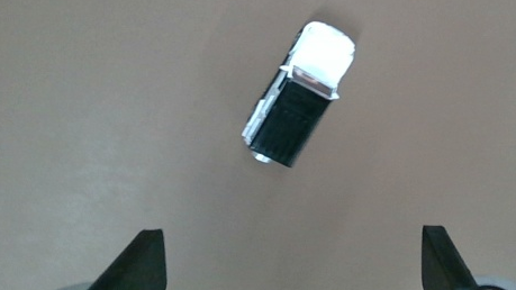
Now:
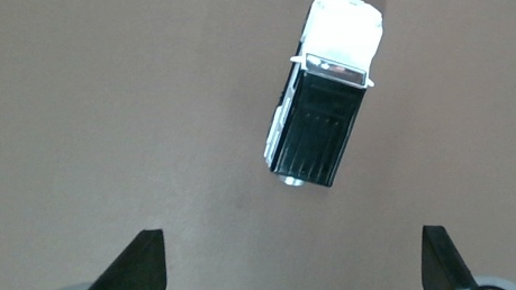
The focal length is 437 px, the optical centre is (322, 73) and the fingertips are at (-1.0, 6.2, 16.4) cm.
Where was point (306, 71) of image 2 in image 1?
[291, 79]
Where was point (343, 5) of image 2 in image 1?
[327, 34]
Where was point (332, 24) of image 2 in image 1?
[317, 47]
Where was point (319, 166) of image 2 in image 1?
[286, 151]
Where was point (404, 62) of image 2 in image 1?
[364, 83]
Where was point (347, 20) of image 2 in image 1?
[328, 46]
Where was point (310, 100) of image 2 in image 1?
[289, 101]
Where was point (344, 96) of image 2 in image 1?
[315, 102]
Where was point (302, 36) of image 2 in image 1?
[292, 50]
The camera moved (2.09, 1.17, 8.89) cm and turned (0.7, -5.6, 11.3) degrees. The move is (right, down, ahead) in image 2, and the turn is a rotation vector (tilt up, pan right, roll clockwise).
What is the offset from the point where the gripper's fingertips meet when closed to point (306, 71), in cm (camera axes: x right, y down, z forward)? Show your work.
Same point in image 1: (291, 79)
Lens distortion: small
Corrected for the turn = (291, 79) rotated by (-0.7, 5.6, -11.3) degrees = (336, 86)
Shift in x = 336 - 306 = 30 px
Pixels from centre = 336 - 322 = 14 px
Depth = (focal length * move right - pixels from centre * move ahead) / shift = (437 * 2.09 - 14 * 8.89) / 30 = (913.33 - 124.46) / 30 = 788.87 / 30 = 26.3 cm
Right of the camera = (x - centre x) * depth / focal length = (306 - 322) * 26.3 / 437 = -1.0 cm
Down from the camera = (y - centre y) * depth / focal length = (71 - 73) * 26.3 / 437 = -0.1 cm
Offset = (right, down, depth) - fingertips = (-1.0, -0.1, 26.3) - (-1.0, 6.2, 16.4) = (0.0, -6.3, 9.9) cm
Would closing now pinch that exact spot? no
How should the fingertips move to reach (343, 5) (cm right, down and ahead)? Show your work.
Same point in image 1: (327, 34)
Lens distortion: small
Corrected for the turn = (327, 34) rotated by (-0.7, 5.6, -11.3) degrees = (362, 35)
Shift in y = 35 - 5 = 30 px
Pixels from centre = 35 - 73 = -38 px
Depth = (focal length * move down - pixels from centre * move ahead) / shift = (437 * 1.17 - (-38) * 8.89) / 30 = (511.29 - (-337.82)) / 30 = 849.11 / 30 = 28.3 cm
Right of the camera = (x - centre x) * depth / focal length = (343 - 322) * 28.3 / 437 = 1.4 cm
Down from the camera = (y - centre y) * depth / focal length = (5 - 73) * 28.3 / 437 = -4.4 cm
Offset = (right, down, depth) - fingertips = (1.4, -4.4, 28.3) - (-1.0, 6.2, 16.4) = (2.4, -10.6, 11.9) cm
Would closing now pinch that exact spot? no
